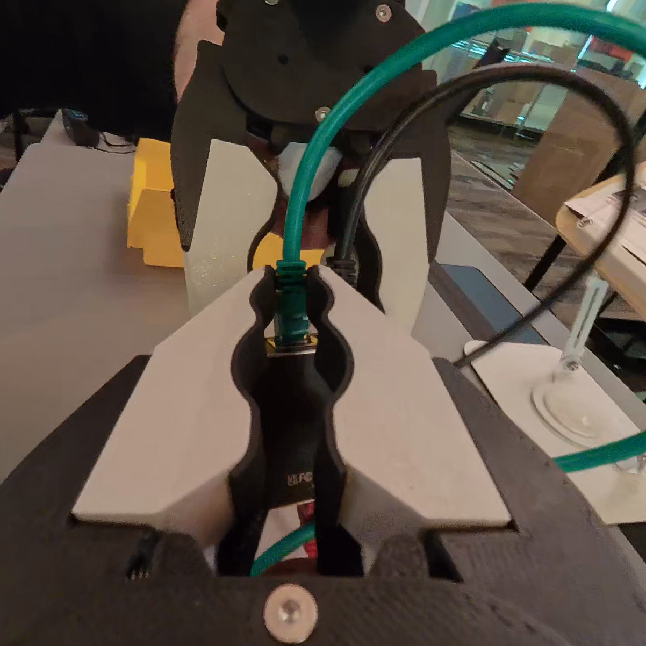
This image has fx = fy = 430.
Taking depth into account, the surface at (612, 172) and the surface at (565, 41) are 4619 millimeters apart.
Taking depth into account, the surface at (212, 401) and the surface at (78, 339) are 360 millimeters apart.
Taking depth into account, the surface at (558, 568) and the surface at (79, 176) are 716 millimeters apart.
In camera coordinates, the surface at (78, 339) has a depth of 379 millimeters.
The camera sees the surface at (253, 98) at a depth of 146 millimeters.
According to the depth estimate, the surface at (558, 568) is 61 millimeters from the camera.
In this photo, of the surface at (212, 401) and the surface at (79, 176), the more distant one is the surface at (79, 176).
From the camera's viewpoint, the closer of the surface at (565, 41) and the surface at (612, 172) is the surface at (612, 172).
